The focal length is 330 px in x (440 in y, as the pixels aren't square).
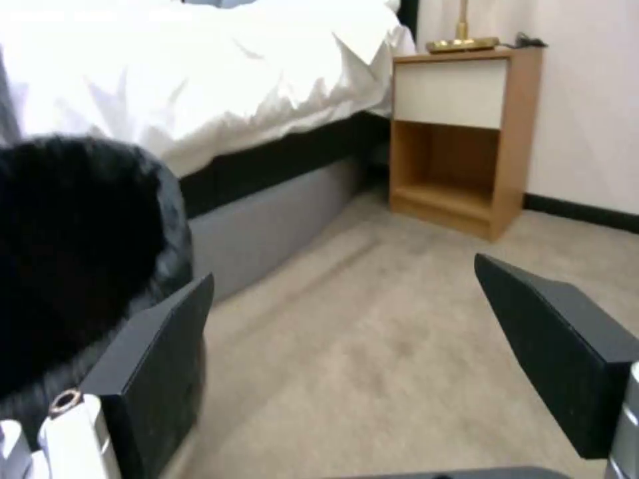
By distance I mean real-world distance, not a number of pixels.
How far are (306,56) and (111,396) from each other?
36.29 inches

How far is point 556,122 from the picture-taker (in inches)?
44.11

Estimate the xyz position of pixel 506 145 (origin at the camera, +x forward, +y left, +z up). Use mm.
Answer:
(996, -570, 208)

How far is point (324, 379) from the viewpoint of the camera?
64.8 centimetres

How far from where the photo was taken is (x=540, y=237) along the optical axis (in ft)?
3.492

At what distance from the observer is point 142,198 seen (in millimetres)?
347

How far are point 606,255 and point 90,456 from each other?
4.079 feet

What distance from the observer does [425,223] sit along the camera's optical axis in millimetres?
1190

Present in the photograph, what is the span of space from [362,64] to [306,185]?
13.15 inches

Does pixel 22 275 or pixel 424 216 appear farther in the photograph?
pixel 424 216

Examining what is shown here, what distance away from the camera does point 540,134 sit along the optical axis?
1163 mm

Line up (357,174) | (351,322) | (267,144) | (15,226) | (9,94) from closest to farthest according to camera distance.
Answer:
(15,226)
(9,94)
(351,322)
(267,144)
(357,174)

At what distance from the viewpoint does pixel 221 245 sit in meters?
0.854

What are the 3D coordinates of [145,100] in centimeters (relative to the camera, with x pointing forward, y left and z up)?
(62.9, 33.7, 19.7)

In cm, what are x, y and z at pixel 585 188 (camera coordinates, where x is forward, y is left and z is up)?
(110.6, -90.5, 12.1)

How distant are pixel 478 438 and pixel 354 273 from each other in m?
0.485

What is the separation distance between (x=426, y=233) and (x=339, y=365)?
59.7 centimetres

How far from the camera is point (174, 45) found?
0.671 metres

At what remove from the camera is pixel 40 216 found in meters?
0.343

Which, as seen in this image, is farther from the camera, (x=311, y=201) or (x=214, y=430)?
(x=311, y=201)

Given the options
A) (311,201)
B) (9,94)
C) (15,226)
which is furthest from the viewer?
(311,201)

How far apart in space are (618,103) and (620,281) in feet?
1.461
